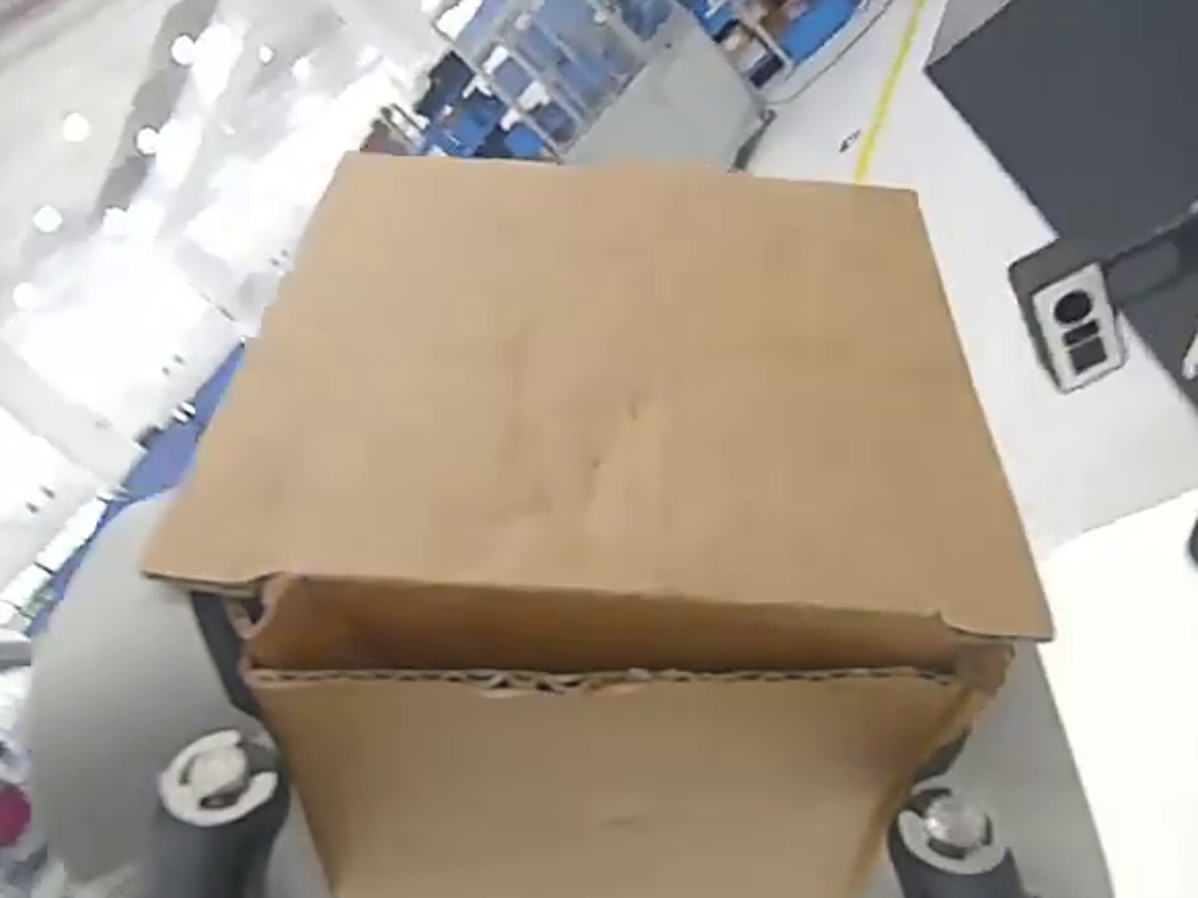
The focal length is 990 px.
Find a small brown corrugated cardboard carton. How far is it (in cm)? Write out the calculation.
Pixel: (609, 525)
Opposite edges: (155, 536), (1034, 570)
Span in pixels = √((1034 - 155)² + (570 - 536)²) = 880 px
True span ≈ 8.4 cm
Depth = focal length · true span / span in pixels = 990 · 8.4 / 880 = 9.4 cm
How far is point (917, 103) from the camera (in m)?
4.155
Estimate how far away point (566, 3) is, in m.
5.869
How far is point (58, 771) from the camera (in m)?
0.089
